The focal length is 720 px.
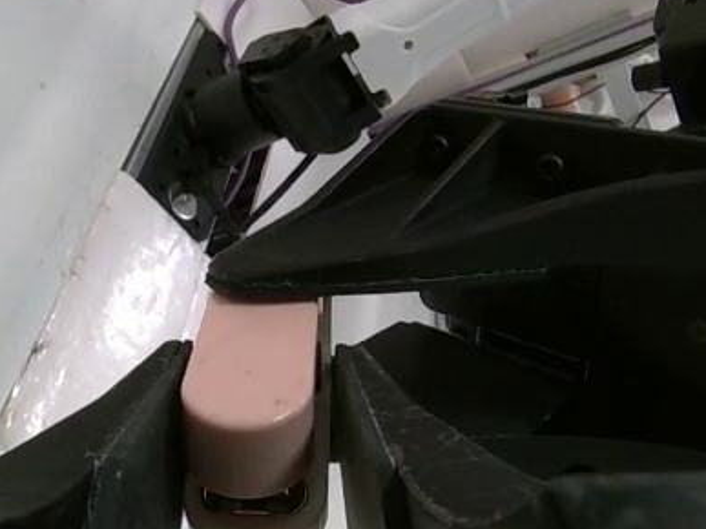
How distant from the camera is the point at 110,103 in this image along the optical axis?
482 mm

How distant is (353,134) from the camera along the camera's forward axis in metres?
0.505

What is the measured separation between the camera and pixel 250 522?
0.120m

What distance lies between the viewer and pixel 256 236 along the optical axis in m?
0.146

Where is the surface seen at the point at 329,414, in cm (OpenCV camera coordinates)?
(-0.5, 2.8, 13.2)

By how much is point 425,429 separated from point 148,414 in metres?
0.040

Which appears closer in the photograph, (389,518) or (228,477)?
(389,518)

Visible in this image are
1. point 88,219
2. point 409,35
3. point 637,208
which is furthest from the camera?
point 409,35

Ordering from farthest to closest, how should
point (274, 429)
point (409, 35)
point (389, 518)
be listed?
point (409, 35)
point (274, 429)
point (389, 518)

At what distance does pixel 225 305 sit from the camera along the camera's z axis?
13.6 cm

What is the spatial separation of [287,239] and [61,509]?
0.086 m

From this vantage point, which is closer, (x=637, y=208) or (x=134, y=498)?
(x=134, y=498)

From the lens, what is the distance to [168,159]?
513mm

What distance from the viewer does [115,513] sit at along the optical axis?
0.083m

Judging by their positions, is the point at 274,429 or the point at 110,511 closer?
the point at 110,511

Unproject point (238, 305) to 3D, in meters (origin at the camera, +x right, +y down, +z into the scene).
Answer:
(-0.022, 0.008, 0.136)

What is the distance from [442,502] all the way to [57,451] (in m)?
0.048

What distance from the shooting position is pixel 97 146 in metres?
0.460

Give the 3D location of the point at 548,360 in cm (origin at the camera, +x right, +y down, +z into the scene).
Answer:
(4.9, 2.5, 18.6)

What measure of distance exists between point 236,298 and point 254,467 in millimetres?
36

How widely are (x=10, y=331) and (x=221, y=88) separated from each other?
0.245 metres

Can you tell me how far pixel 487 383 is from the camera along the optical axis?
173 mm
